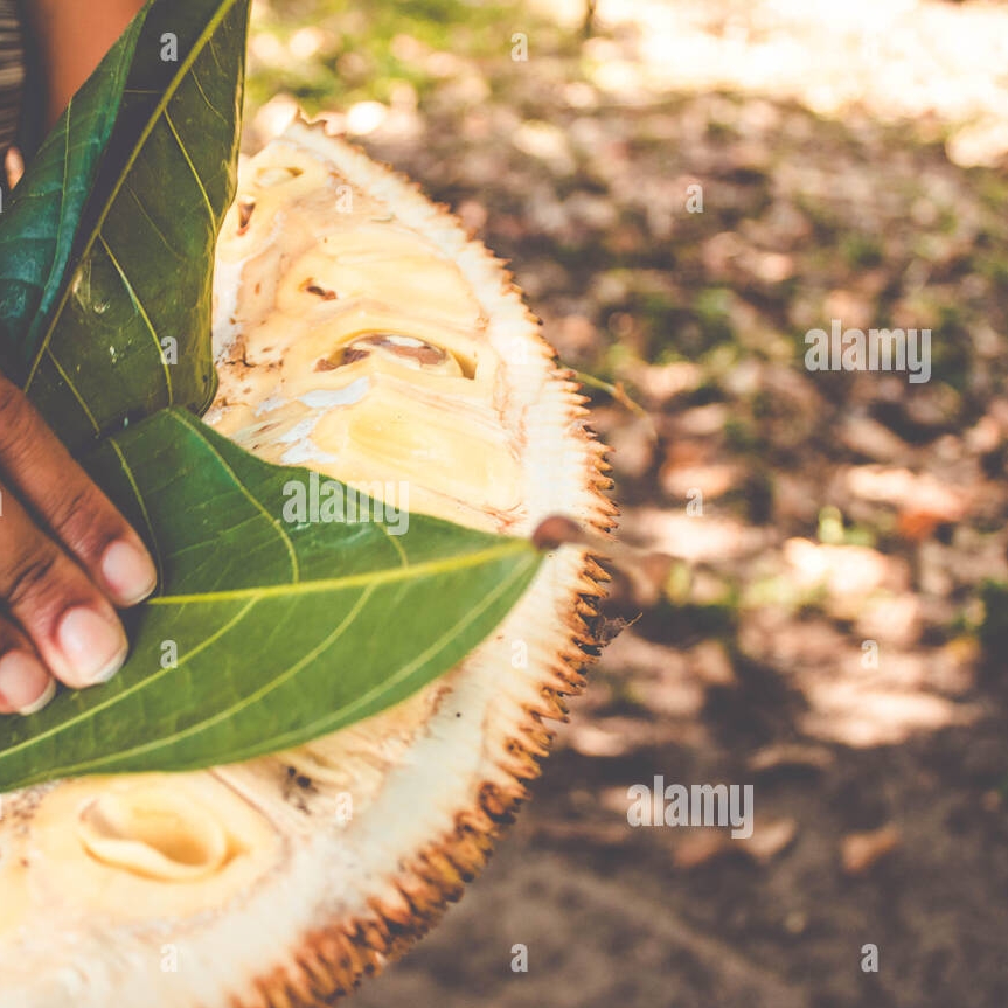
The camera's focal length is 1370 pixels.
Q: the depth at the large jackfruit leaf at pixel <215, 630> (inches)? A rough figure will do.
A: 13 in
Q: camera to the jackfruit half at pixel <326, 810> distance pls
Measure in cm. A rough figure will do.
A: 35 cm
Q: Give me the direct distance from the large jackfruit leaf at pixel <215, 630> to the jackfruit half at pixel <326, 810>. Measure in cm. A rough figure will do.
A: 6 cm
